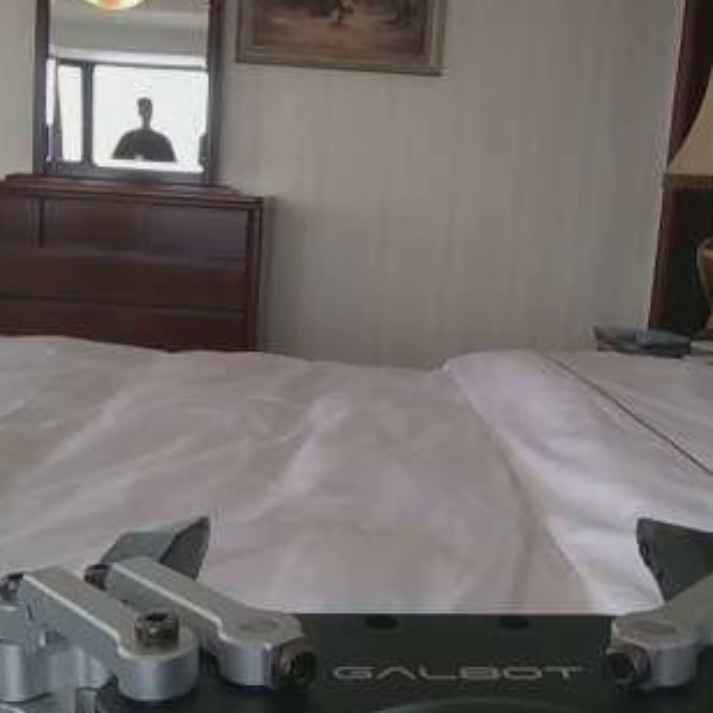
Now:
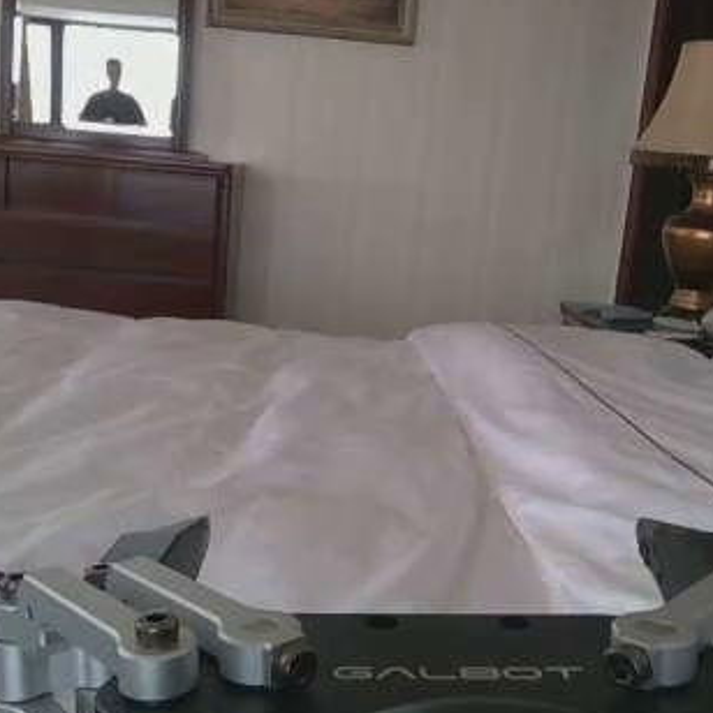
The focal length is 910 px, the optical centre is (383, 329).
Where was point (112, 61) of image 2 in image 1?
[142, 100]
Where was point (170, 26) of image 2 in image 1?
[199, 64]
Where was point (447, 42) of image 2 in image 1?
[474, 72]
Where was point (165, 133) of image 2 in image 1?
[195, 168]
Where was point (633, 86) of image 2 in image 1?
[661, 111]
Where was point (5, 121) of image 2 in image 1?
[39, 161]
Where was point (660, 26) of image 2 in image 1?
[687, 50]
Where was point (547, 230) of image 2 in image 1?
[578, 256]
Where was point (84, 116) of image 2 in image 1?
[116, 155]
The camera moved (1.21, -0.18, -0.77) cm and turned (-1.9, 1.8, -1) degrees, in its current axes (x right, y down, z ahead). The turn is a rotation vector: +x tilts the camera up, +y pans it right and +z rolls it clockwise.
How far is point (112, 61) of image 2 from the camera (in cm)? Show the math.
In image 1: (142, 100)
Lens distortion: small
Without the rotation = (142, 100) rotated by (1.9, -1.8, 1) degrees = (113, 61)
Parallax in x = 113 - 112 = 1 px, too small to triangulate
Estimated depth ~ 345.7 cm
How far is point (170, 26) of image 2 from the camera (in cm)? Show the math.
In image 1: (199, 64)
Lens distortion: small
Without the rotation = (199, 64) rotated by (1.9, -1.8, 1) degrees = (172, 25)
Parallax in x = 172 - 170 = 2 px, too small to triangulate
Estimated depth ~ 344.4 cm
